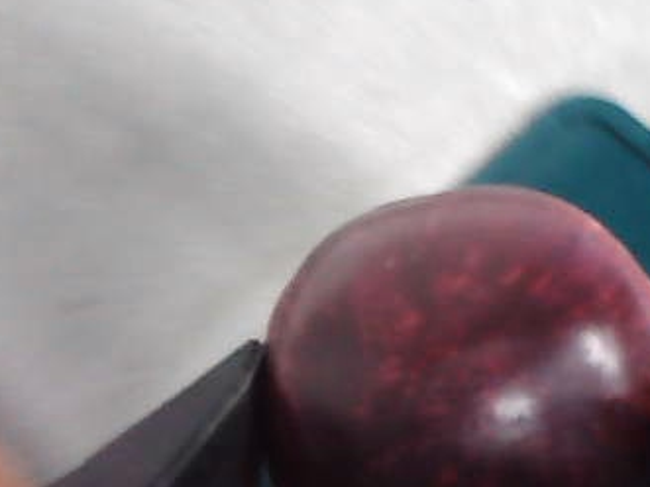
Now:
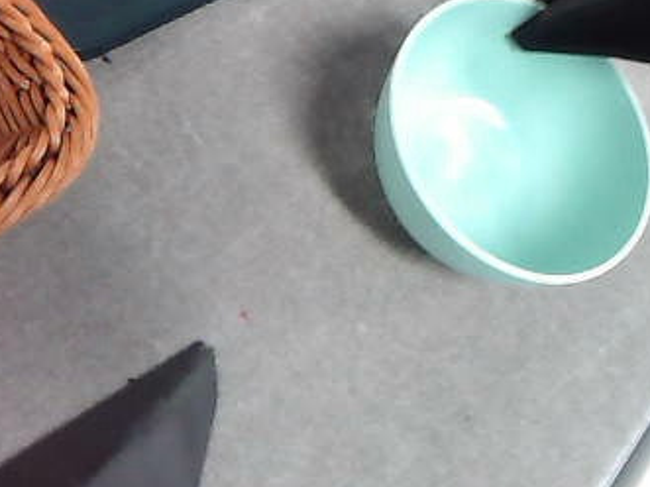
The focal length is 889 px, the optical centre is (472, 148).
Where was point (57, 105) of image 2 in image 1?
out of view
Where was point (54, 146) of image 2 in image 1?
out of view
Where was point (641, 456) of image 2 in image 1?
out of view
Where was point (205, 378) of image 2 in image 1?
on the gripper
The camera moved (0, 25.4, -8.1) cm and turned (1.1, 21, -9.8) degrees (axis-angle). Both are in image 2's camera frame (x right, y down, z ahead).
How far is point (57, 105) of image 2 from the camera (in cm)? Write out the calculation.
In image 1: out of view, so can't triangulate
Depth ≈ 26.0 cm
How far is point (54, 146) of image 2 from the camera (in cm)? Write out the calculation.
In image 1: out of view, so can't triangulate
Depth ≈ 25.5 cm
